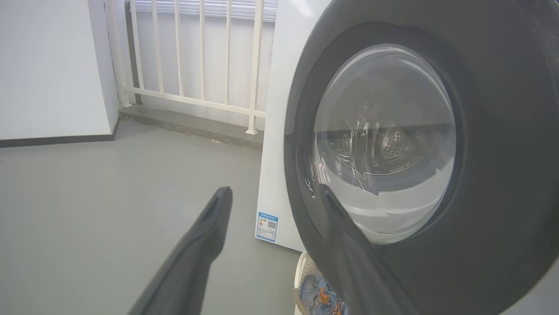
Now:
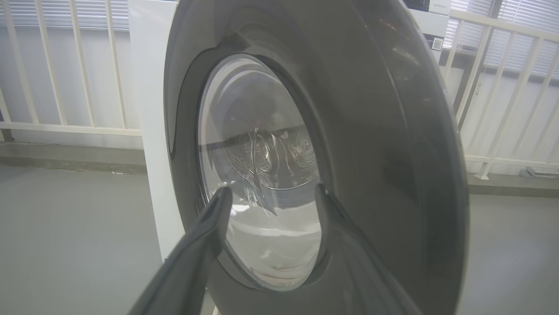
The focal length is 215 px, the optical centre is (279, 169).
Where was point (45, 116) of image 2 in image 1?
[168, 87]
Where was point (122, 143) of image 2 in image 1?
[220, 117]
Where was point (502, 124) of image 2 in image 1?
out of view
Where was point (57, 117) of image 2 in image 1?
[177, 89]
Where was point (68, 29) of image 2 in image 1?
[196, 15]
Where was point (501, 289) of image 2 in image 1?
out of view
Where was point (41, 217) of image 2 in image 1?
[163, 165]
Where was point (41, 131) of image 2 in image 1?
[163, 99]
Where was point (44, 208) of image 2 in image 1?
[165, 158]
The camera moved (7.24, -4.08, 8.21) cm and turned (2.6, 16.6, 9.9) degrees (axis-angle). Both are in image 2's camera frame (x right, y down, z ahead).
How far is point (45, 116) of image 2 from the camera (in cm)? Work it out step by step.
Match in image 1: (168, 87)
Lens distortion: too large to triangulate
Estimated depth ≈ 125.7 cm
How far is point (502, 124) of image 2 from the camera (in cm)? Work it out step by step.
Match in image 1: out of view, so can't triangulate
Estimated depth ≈ 140.7 cm
